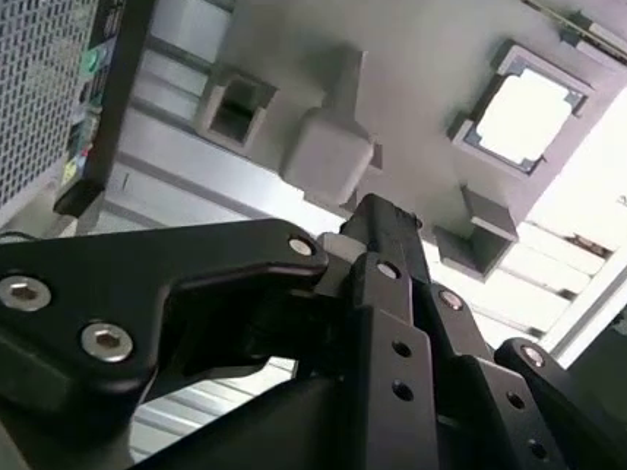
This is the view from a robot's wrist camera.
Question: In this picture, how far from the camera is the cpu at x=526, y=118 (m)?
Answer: Close to 0.327 m.

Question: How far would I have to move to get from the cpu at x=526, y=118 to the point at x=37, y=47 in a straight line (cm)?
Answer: That's roughly 24.9 cm.

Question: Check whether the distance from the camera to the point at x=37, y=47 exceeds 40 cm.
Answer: No.

